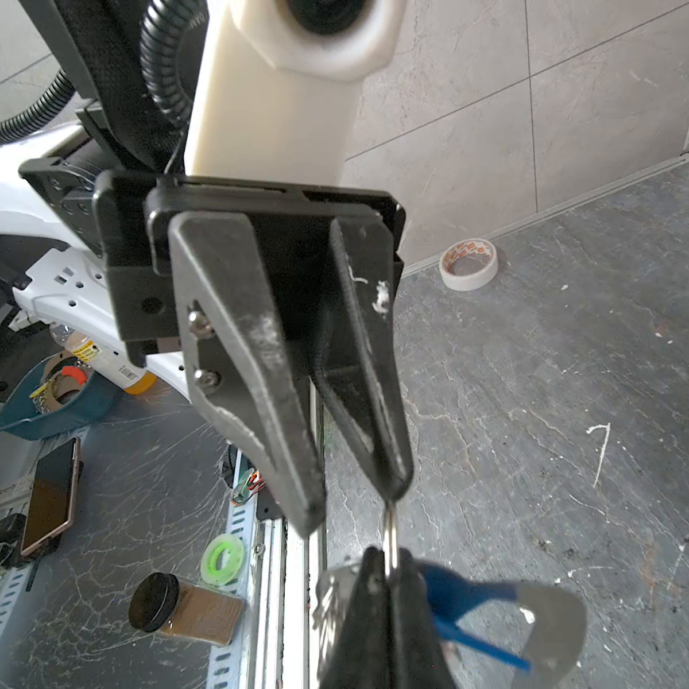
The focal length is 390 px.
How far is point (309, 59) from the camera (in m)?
0.086
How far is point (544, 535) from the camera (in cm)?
36.9
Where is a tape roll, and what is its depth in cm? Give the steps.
Location: (466, 266)
Edges: (441, 274), (497, 255)
Size in pixels = √((497 - 441)² + (274 - 255)²) = 59 px
Actual size ≈ 9.1 cm
Depth = focal length × actual size / size in pixels = 390 × 9.1 / 59 = 60.2 cm
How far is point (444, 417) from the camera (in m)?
0.482
